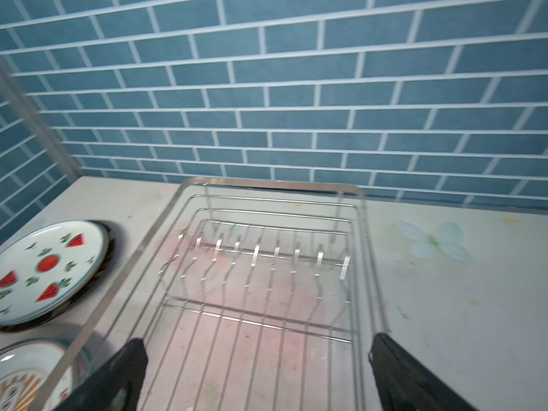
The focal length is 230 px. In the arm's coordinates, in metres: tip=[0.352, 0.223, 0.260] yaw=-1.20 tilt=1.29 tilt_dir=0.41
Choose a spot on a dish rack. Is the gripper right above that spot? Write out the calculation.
Dish rack: at (243, 290)
Going straight down, the gripper lands: below the image
Error right in the image ≈ -0.047 m
Error up in the image ≈ 0.171 m
Image right, in the arm's axes = (cos(yaw), sin(yaw)) = (cos(-1.20), sin(-1.20)) = (0.362, -0.932)
Image up, in the arm's axes = (-sin(yaw), cos(yaw)) = (0.932, 0.362)
Move = error right × image right + error up × image up = -0.047 × (0.362, -0.932) + 0.171 × (0.932, 0.362) = (0.142, 0.106) m
New position = tip + move = (0.352, 0.223) + (0.142, 0.106) = (0.494, 0.329) m
Length of the move = √(0.142² + 0.106²) = 0.177 m
Lined up (within 0.02 m)? 0.177 ≥ 0.02, so no
